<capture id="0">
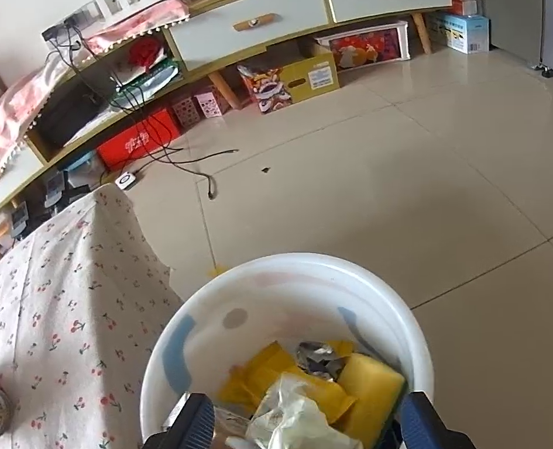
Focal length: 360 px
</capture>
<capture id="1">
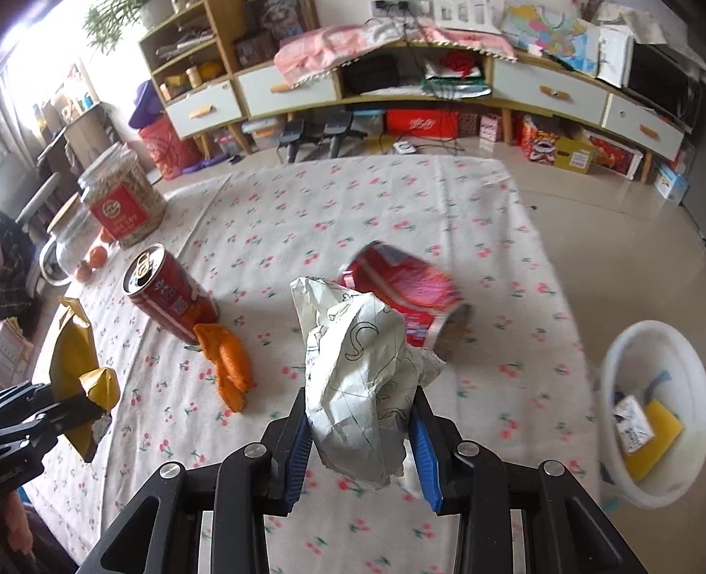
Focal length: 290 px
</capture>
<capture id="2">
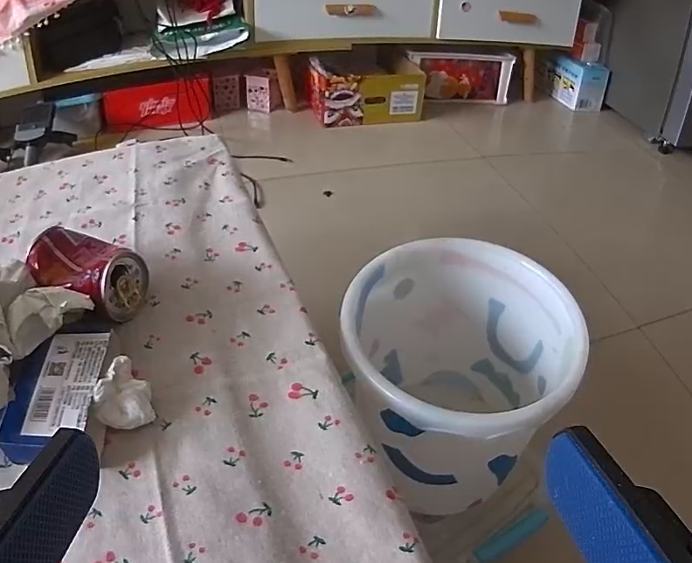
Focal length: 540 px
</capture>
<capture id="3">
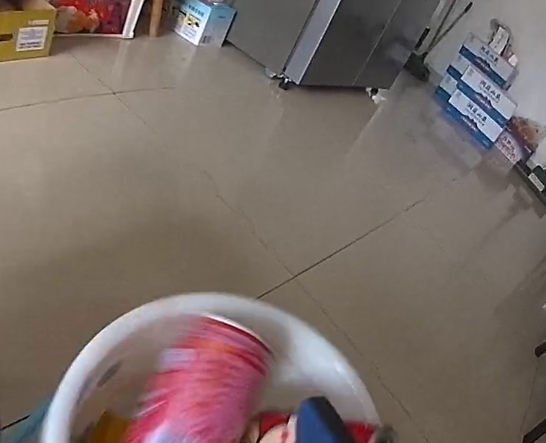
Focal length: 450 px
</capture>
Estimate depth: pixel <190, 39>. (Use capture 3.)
About 144 cm from the camera.
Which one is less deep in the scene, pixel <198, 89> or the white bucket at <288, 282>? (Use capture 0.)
Going with the white bucket at <288, 282>.
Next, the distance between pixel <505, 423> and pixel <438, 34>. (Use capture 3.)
I get 299 cm.
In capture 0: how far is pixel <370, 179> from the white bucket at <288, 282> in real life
~55 cm
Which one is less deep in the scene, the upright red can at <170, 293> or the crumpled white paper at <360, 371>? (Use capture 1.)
That's the crumpled white paper.
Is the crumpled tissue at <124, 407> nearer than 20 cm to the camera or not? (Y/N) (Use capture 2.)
N
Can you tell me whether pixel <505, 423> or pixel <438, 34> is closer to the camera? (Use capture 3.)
Going with pixel <505, 423>.
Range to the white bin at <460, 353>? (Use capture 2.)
Estimated at 53 cm.
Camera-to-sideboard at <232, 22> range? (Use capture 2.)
Looks like 114 cm.
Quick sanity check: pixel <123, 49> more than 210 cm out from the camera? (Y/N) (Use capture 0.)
N
